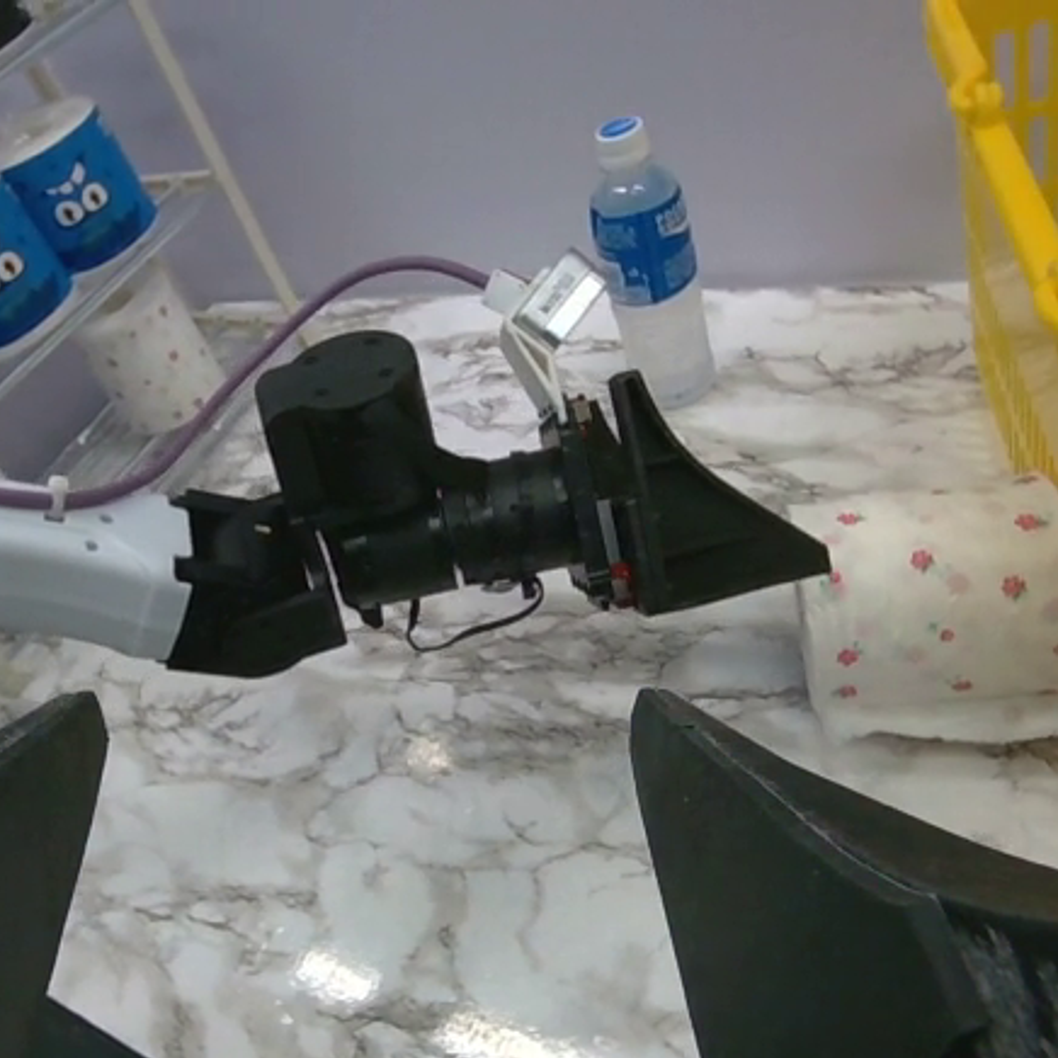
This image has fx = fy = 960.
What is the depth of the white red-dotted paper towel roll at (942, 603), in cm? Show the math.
Physical size ≈ 11.9 cm
Opposite edges: (933, 493), (955, 739)
Apparent size = √((955 - 933)² + (739 - 493)²) = 247 px
Distance = focal length · physical size / apparent size = 960 · 11.9 / 247 = 46.3 cm
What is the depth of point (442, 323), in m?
0.918
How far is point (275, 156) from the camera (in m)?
0.922
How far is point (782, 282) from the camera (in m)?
0.775
